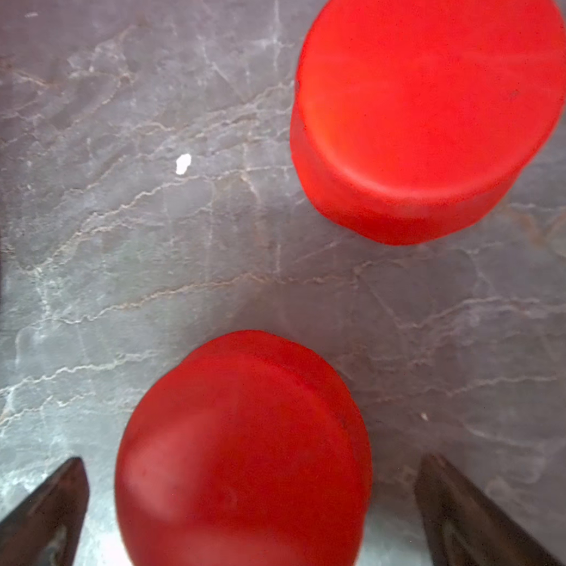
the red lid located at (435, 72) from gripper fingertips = 4.2 inches
